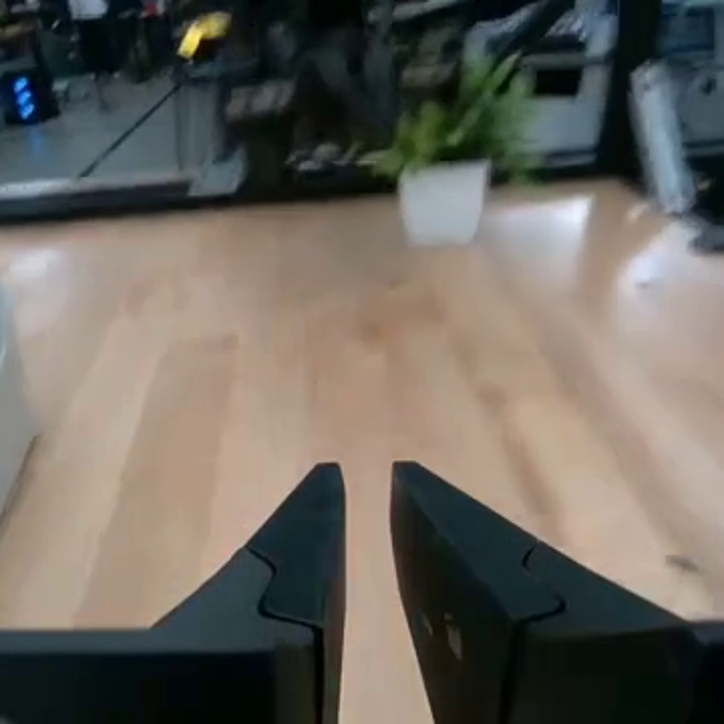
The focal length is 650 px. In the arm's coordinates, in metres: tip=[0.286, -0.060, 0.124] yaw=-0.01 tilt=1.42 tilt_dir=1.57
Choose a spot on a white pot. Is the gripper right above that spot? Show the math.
White pot: pixel (441, 190)
Spot straight below the gripper: below the picture
Offset right in the picture ≈ 0.097 m
Offset up in the picture ≈ 0.427 m
Picture right, in the arm's axes = (cos(yaw), sin(yaw)) = (cos(-0.01), sin(-0.01)) = (1.000, -0.010)
Picture up, in the arm's axes = (-sin(yaw), cos(yaw)) = (0.010, 1.000)
Move = offset right · picture right + offset up · picture up = 0.097 · (1.000, -0.010) + 0.427 · (0.010, 1.000) = (0.101, 0.426) m
Goal = tip + move = (0.286, -0.060) + (0.101, 0.426) = (0.387, 0.366) m
Length of the move = √(0.101² + 0.426²) = 0.438 m
Lined up (within 0.02 m)? 0.438 ≥ 0.02, so no
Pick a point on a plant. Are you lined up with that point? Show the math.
Plant: pixel (467, 129)
Spot straight below the gripper: below the picture
Offset right in the picture ≈ 0.113 m
Offset up in the picture ≈ 0.421 m
Picture right, in the arm's axes = (cos(yaw), sin(yaw)) = (cos(-0.01), sin(-0.01)) = (1.000, -0.010)
Picture up, in the arm's axes = (-sin(yaw), cos(yaw)) = (0.010, 1.000)
Move = offset right · picture right + offset up · picture up = 0.113 · (1.000, -0.010) + 0.421 · (0.010, 1.000) = (0.117, 0.420) m
Goal = tip + move = (0.286, -0.060) + (0.117, 0.420) = (0.403, 0.360) m
Length of the move = √(0.117² + 0.420²) = 0.436 m
Lined up (within 0.02 m)? 0.436 ≥ 0.02, so no
